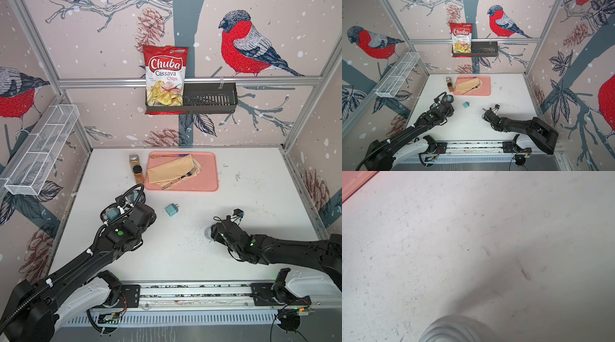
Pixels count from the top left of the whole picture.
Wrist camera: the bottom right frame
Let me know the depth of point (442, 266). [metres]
Point (442, 266) sits about 0.130 m away.

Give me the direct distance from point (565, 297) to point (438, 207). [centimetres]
~11.9 cm

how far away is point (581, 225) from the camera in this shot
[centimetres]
About 10.0 cm.

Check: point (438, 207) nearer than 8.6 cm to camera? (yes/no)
no

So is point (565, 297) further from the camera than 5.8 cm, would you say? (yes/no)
yes

